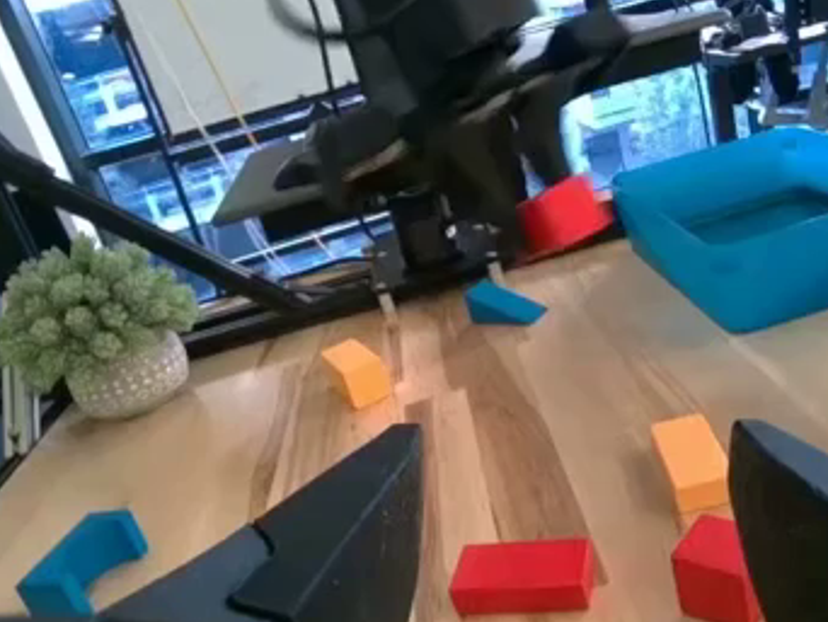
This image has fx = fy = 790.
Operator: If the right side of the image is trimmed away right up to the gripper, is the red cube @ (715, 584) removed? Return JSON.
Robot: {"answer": "yes"}
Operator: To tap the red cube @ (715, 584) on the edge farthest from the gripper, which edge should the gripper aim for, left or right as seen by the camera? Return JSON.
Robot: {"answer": "right"}
